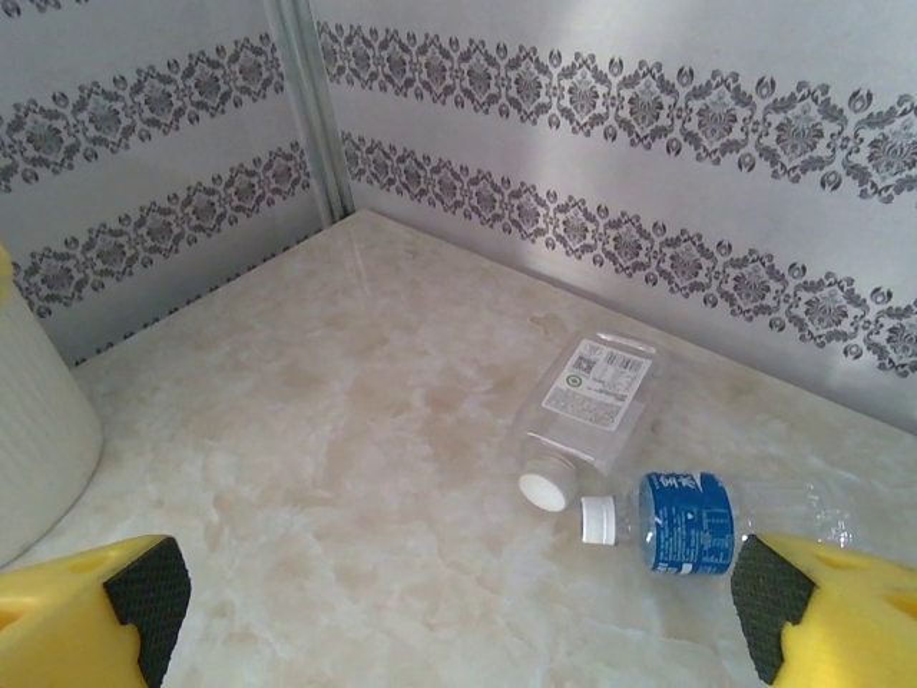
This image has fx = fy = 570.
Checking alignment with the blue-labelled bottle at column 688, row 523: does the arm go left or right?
Right.
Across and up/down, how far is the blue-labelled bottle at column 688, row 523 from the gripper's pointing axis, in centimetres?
13.9 centimeters to the right and 17.0 centimeters down.
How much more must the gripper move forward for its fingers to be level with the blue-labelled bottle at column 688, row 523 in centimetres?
19.1 centimeters.
